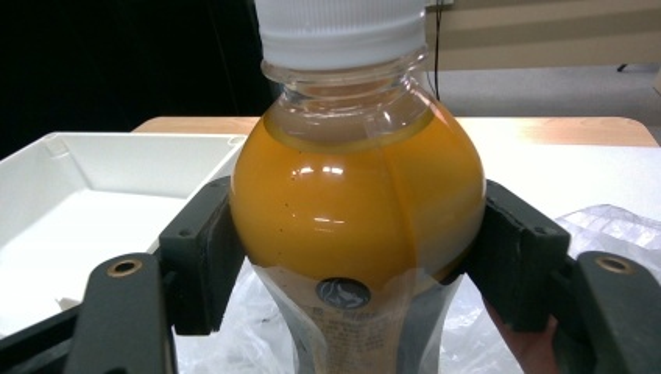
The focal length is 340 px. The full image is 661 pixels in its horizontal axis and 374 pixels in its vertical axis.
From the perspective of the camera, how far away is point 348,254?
6.3 centimetres

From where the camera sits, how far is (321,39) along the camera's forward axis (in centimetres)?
6.0

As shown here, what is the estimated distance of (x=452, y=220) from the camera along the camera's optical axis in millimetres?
68

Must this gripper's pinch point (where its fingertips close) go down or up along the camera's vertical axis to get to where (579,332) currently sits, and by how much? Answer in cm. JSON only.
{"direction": "down", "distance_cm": 2.1}

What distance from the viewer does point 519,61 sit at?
133.7 cm

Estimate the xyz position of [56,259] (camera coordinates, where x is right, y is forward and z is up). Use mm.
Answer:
(-288, 355, -77)

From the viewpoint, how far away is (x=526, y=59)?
1.329m

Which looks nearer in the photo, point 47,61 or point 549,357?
point 549,357

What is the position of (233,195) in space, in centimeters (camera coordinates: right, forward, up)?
(-2.3, 8.0, -0.2)

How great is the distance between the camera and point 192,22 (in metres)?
1.314

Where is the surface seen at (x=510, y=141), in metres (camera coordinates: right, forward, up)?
(0.219, 0.408, 0.055)

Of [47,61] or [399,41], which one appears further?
[47,61]

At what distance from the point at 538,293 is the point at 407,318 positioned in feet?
0.092

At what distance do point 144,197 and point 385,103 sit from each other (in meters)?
0.429

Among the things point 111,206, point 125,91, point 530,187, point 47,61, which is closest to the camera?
point 530,187

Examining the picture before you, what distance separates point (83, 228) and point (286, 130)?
428 millimetres

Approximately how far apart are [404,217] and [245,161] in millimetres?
38

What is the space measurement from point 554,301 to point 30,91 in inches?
56.96

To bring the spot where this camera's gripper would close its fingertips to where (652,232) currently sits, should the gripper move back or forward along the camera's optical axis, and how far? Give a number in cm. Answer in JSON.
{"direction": "forward", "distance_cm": 14.9}

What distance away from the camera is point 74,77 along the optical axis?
3.919ft

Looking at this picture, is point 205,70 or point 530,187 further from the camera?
point 205,70

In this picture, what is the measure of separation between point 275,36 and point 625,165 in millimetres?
393

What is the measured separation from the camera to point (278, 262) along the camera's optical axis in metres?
0.070

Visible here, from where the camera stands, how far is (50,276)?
336 millimetres

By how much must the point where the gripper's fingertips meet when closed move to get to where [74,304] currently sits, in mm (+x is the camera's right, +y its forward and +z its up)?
(-161, 87, -64)

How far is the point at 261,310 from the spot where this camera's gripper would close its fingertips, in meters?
0.186

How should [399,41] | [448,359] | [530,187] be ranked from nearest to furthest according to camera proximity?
[399,41] < [448,359] < [530,187]
